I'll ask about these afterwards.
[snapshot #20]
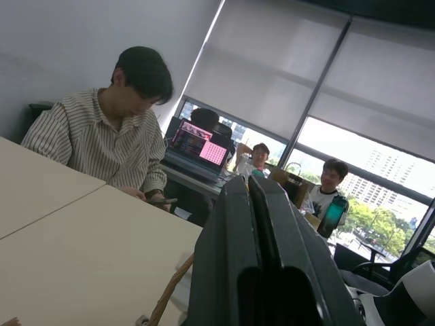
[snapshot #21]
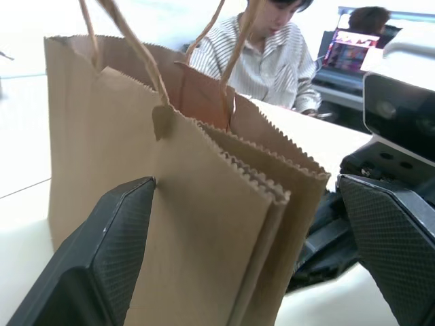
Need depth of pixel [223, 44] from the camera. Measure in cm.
91.7 cm.
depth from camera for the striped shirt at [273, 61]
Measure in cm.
94.8 cm.
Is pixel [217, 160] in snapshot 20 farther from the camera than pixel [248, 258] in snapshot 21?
Yes.
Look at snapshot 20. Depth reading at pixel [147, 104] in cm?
93.0 cm.
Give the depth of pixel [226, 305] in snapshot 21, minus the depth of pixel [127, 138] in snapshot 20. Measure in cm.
-91.7 cm.
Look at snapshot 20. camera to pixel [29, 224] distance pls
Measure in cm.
42.1 cm.
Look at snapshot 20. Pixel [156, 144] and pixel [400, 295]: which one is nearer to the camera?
Pixel [400, 295].
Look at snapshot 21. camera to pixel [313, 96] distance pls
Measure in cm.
101.6 cm.
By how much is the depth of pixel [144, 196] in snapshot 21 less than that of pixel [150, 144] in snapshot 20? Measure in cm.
101.2 cm.
